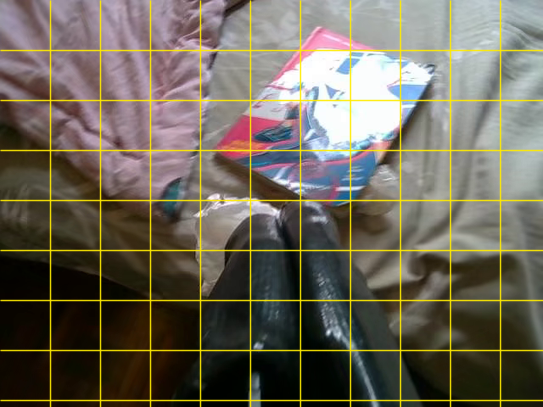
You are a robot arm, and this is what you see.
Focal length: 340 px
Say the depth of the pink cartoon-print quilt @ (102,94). 34.3cm.
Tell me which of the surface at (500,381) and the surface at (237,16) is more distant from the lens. The surface at (237,16).
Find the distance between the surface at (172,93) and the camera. 35.2cm.
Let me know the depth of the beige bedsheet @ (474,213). 30.2cm.
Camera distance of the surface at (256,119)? 34.9cm.
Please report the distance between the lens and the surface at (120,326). 76.8cm.
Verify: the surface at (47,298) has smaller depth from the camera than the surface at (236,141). No.
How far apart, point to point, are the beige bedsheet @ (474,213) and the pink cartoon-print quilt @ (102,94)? 37.6cm.
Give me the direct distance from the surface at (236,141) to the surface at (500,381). 32.7cm.
